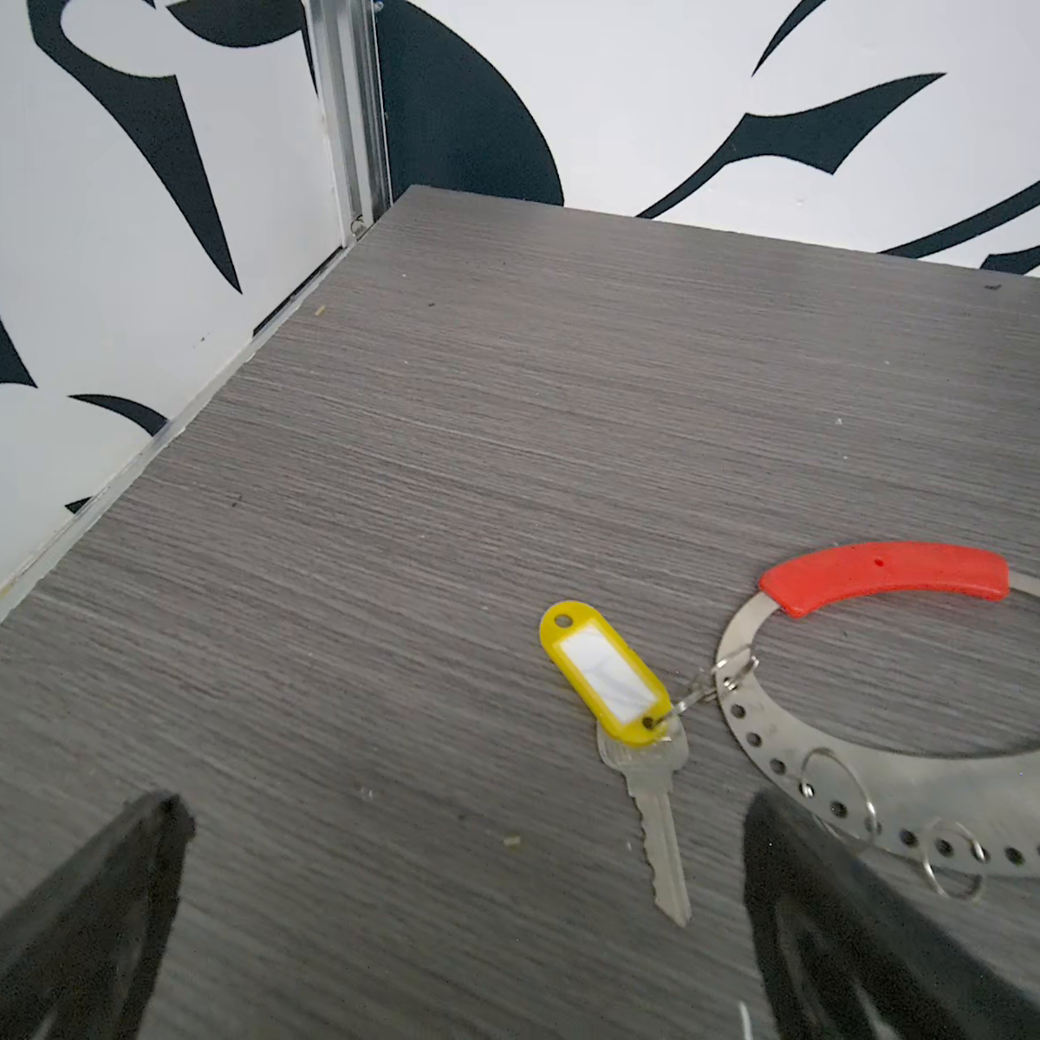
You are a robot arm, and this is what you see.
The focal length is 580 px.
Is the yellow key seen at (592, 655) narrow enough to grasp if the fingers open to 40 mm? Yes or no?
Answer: Yes
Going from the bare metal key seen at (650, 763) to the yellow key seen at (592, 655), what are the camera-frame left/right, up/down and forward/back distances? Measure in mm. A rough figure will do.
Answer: 12 mm left / 24 mm up / 20 mm forward
